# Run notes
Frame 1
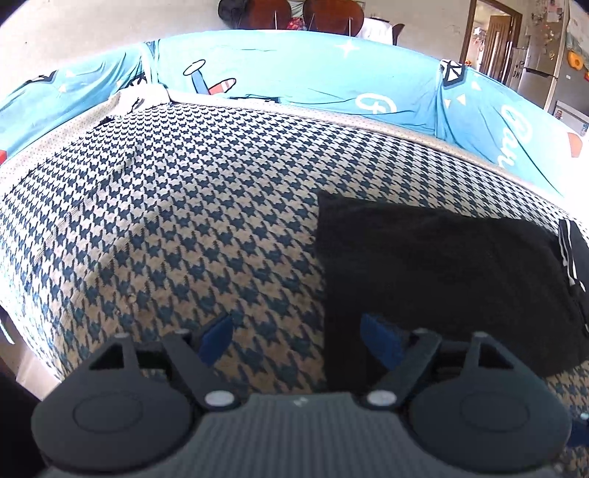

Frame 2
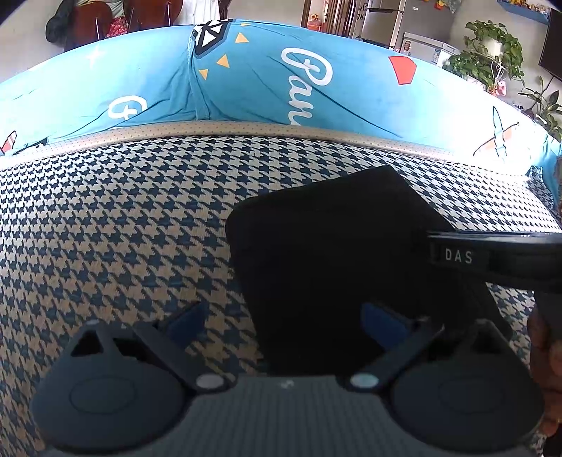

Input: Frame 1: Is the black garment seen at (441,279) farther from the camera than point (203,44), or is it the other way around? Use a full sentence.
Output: Measured from the camera, the farther of the black garment seen at (441,279) and point (203,44) is point (203,44).
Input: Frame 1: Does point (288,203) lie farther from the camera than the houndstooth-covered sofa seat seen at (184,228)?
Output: Yes.
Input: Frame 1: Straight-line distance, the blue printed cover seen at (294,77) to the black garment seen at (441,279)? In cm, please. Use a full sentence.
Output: The distance from the blue printed cover seen at (294,77) to the black garment seen at (441,279) is 46.5 cm.
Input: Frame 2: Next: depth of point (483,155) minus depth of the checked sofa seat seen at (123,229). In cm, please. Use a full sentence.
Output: The extra depth of point (483,155) over the checked sofa seat seen at (123,229) is 21.8 cm.
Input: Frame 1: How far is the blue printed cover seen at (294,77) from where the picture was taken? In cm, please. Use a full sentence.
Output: The camera sees the blue printed cover seen at (294,77) at a depth of 45.8 cm.
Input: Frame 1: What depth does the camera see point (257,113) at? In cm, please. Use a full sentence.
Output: The camera's distance to point (257,113) comes out to 45.4 cm.
